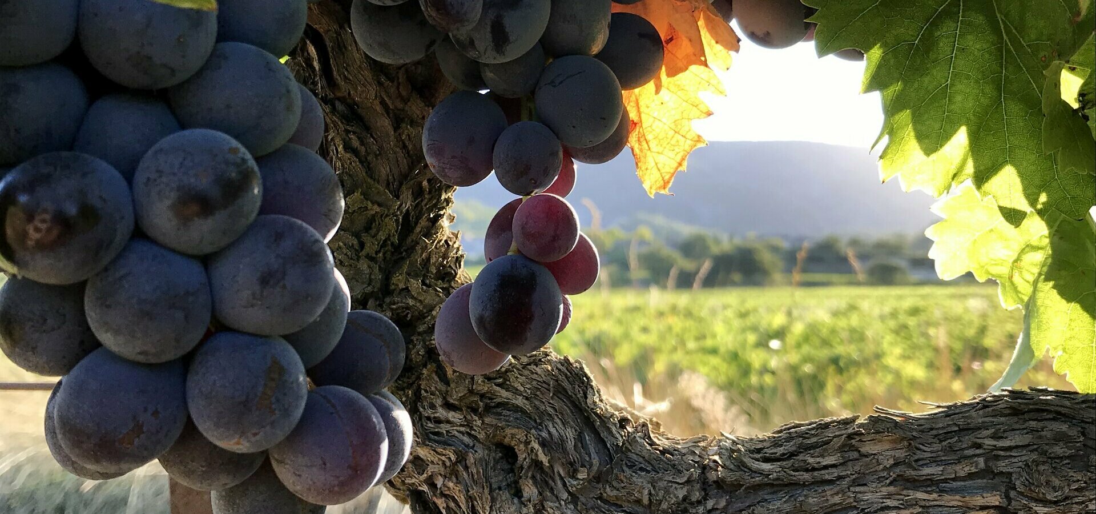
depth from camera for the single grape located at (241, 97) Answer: About 4.9 inches
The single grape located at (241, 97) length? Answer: About 0.7 inches
